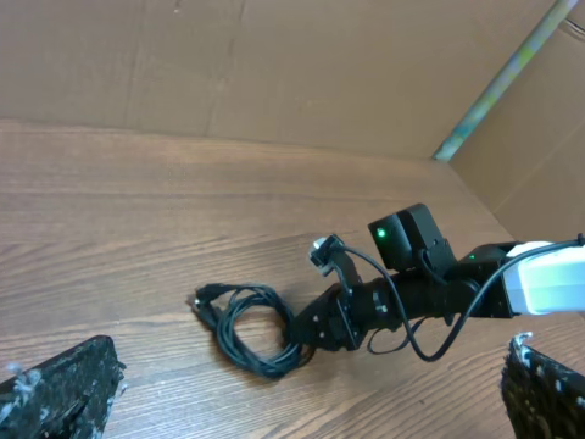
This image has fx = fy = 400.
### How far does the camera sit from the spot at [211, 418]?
43.3 centimeters

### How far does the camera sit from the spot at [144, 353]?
45.7 centimeters

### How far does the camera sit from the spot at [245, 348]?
47.7 centimeters

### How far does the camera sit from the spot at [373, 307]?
44.5 centimeters

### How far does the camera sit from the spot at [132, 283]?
51.0 centimeters

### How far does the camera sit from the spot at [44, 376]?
7.4 centimeters

